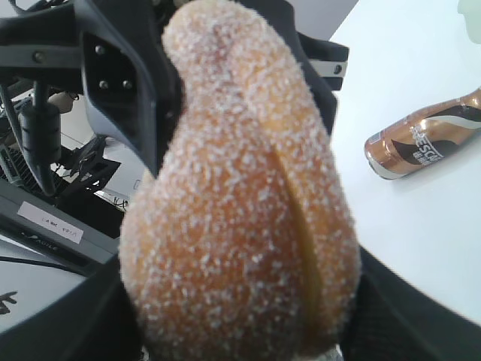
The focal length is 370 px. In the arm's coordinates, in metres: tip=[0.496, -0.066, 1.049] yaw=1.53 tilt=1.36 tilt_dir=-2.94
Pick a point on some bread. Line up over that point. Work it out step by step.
Bread: pixel (240, 203)
Spot straight below the gripper: below the picture
Error right in the picture ≈ 0.035 m
Error up in the picture ≈ -0.025 m (measured in the arm's xy plane; from this camera angle, the point appears above the landing spot)
Picture right, in the arm's axes = (cos(yaw), sin(yaw)) = (cos(1.53), sin(1.53)) = (0.041, 0.999)
Picture up, in the arm's axes = (-sin(yaw), cos(yaw)) = (-0.999, 0.041)
Move = error right · picture right + error up · picture up = 0.035 · (0.041, 0.999) + (-0.025) · (-0.999, 0.041) = (0.026, 0.034) m
Target = tip + move = (0.496, -0.066) + (0.026, 0.034) = (0.522, -0.032) m
Distance to move = √(0.026² + 0.034²) = 0.043 m
Lined up already (within 0.02 m)? 0.043 ≥ 0.02, so no
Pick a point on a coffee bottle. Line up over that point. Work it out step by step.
Coffee bottle: pixel (421, 142)
Spot straight below the gripper: below the picture
Error right in the picture ≈ 0.026 m
Error up in the picture ≈ 0.230 m
Picture right, in the arm's axes = (cos(yaw), sin(yaw)) = (cos(1.53), sin(1.53)) = (0.041, 0.999)
Picture up, in the arm's axes = (-sin(yaw), cos(yaw)) = (-0.999, 0.041)
Move = error right · picture right + error up · picture up = 0.026 · (0.041, 0.999) + 0.230 · (-0.999, 0.041) = (-0.229, 0.035) m
Target = tip + move = (0.496, -0.066) + (-0.229, 0.035) = (0.267, -0.031) m
Distance to move = √((-0.229)² + 0.035²) = 0.232 m
Lined up already (within 0.02 m)? 0.232 ≥ 0.02, so no
